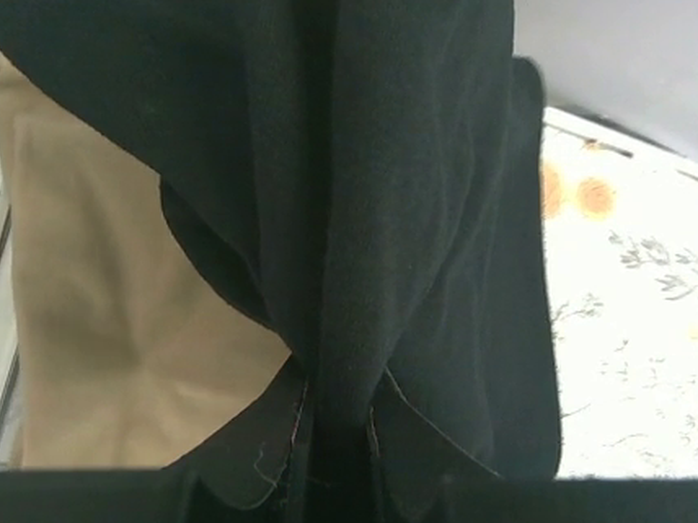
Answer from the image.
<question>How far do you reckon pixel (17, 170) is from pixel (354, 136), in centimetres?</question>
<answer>That's roughly 22.8 centimetres.</answer>
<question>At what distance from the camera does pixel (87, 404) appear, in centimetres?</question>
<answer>Looks like 27.1 centimetres.</answer>
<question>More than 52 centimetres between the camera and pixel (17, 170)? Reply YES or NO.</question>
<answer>NO</answer>
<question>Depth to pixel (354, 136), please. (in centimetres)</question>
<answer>It's roughly 10.5 centimetres from the lens.</answer>
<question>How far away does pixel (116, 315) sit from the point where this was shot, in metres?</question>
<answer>0.282 metres, roughly.</answer>
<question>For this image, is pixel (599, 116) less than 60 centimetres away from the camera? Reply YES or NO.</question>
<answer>YES</answer>
